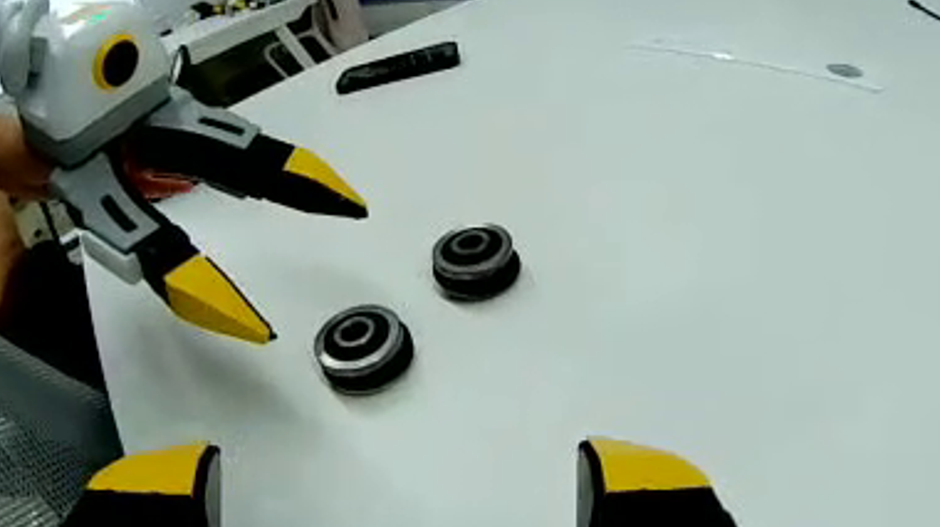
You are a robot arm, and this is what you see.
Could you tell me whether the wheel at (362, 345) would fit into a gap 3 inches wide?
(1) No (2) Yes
(2)
